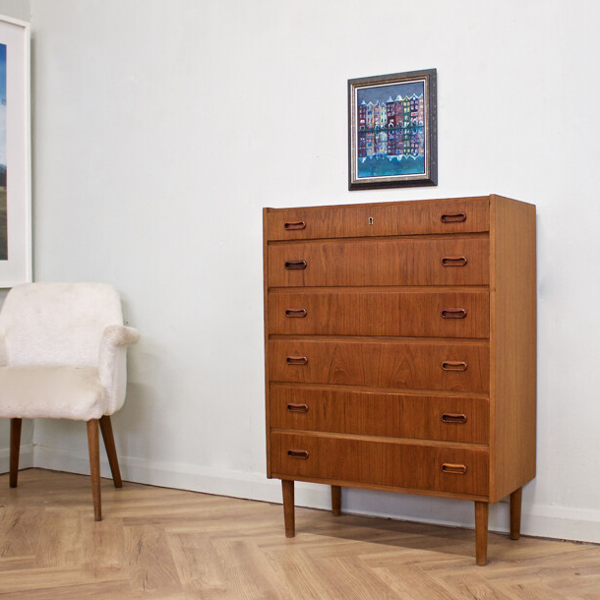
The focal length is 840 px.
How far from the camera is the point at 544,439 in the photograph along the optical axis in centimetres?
300

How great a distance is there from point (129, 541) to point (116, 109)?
2.01 meters

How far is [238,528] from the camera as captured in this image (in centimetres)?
313

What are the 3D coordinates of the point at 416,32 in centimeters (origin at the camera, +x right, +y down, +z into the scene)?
(44, -101, 320)

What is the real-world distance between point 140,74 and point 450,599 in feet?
8.71

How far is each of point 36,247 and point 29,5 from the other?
1.21m

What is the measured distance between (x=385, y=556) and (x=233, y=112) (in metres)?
1.93

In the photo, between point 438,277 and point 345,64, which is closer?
point 438,277

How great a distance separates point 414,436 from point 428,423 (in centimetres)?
7

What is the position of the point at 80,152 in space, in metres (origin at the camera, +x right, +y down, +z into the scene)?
(-1.06, -0.71, 4.04)

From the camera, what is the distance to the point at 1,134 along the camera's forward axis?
13.1 feet

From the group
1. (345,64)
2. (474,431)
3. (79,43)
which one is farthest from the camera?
(79,43)

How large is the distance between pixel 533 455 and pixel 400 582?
0.75 metres

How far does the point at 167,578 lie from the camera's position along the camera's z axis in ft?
8.49

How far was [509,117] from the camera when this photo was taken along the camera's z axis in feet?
9.96

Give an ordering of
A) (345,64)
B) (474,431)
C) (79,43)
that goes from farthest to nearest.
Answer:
1. (79,43)
2. (345,64)
3. (474,431)

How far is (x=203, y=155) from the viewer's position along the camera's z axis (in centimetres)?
369

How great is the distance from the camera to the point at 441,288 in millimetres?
2705

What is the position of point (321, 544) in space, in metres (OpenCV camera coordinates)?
(0.07, 0.86, 2.94)

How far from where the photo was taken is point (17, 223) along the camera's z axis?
13.3 ft

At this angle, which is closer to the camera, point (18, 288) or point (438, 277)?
point (438, 277)

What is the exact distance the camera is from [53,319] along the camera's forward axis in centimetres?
373
